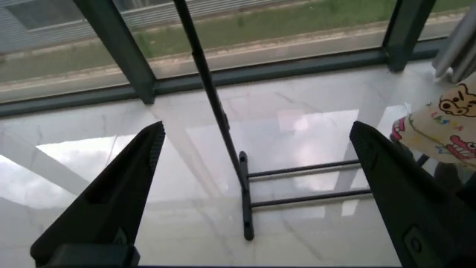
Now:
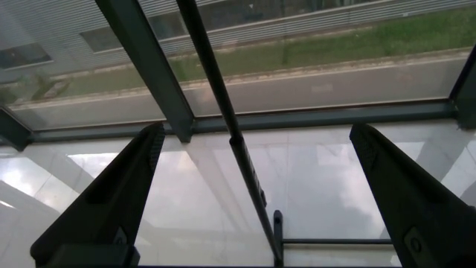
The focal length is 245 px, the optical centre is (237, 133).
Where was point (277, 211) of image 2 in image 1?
[242, 152]
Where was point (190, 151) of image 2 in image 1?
[155, 112]
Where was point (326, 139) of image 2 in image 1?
[282, 89]
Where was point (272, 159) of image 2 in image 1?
[235, 111]
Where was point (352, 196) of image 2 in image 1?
[306, 134]
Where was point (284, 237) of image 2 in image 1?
[249, 172]
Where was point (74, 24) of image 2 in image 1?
out of view
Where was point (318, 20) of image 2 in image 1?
out of view
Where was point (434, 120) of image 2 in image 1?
[371, 66]
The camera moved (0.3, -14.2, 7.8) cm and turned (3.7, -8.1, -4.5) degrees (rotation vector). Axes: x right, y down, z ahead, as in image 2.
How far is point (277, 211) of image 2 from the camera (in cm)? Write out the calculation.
Match in image 1: (242, 152)
Lens distortion: small
With the camera's turn undone = (242, 152) rotated by (-3.7, 8.1, 4.5) degrees = (275, 170)
Disparity in y = 170 - 211 = -41 px
Pixels from centre = 170 - 133 = 37 px
Depth = (focal length × move down - pixels from centre × move ahead) / disparity = (245 × (-14.2) - 37 × 7.8) / (-41) = (-3479 - 288.6) / (-41) = -3767.6 / (-41) = 91.9 cm
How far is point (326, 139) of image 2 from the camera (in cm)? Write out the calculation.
Match in image 1: (282, 89)
Lens distortion: small
With the camera's turn undone = (282, 89) rotated by (-3.7, 8.1, 4.5) degrees = (321, 109)
Disparity in y = 109 - 139 = -30 px
Pixels from centre = 109 - 133 = -24 px
Depth = (focal length × move down - pixels from centre × move ahead) / disparity = (245 × (-14.2) - (-24) × 7.8) / (-30) = (-3479 - (-187.2)) / (-30) = -3291.8 / (-30) = 109.7 cm
